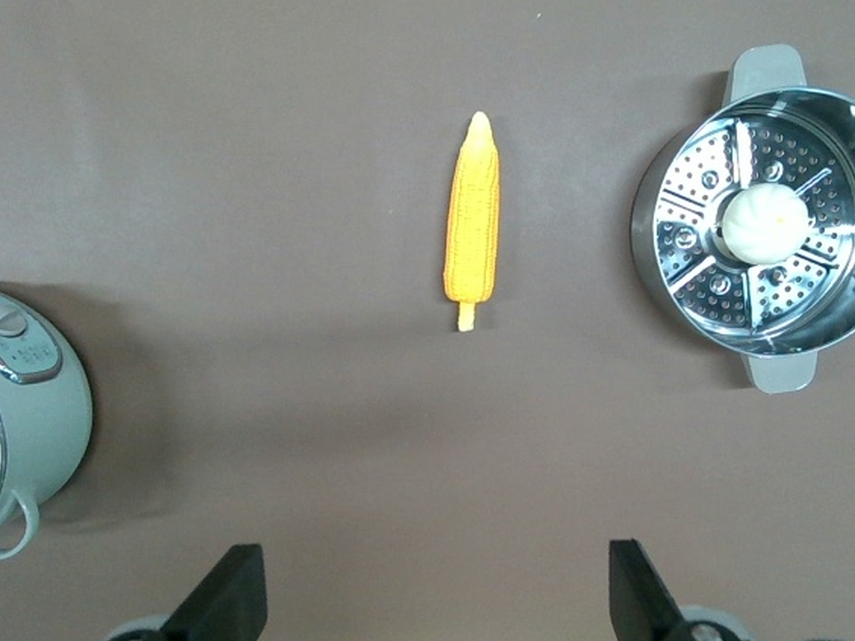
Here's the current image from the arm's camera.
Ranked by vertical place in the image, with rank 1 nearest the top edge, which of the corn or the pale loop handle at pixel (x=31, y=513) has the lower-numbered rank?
the corn

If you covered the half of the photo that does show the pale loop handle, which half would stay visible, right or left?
right

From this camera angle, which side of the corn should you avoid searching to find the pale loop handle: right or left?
right

